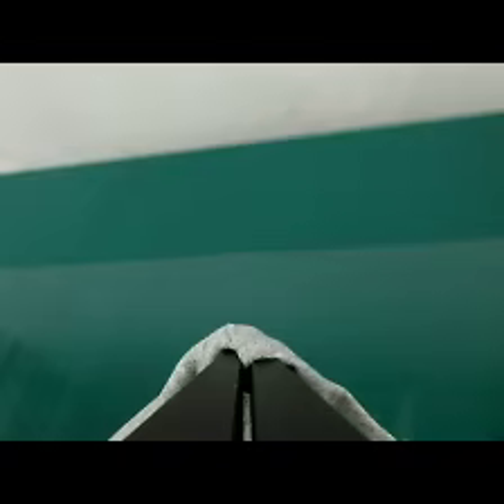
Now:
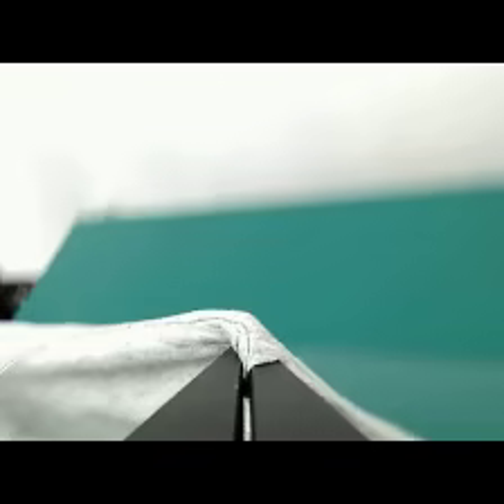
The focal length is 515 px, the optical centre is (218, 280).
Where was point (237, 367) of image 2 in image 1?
on the gripper
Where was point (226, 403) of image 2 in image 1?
on the gripper
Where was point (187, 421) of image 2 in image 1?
on the gripper
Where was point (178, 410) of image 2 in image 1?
on the gripper
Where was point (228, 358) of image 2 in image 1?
on the gripper
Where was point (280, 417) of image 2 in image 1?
on the gripper
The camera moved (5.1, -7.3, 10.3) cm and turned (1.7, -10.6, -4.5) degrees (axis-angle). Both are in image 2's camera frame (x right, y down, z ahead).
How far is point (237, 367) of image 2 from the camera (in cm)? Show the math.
Match in image 1: it moves with the camera, so can't triangulate
Depth ≈ 14.4 cm
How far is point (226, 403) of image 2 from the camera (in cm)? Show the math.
Match in image 1: it moves with the camera, so can't triangulate
Depth ≈ 12.1 cm
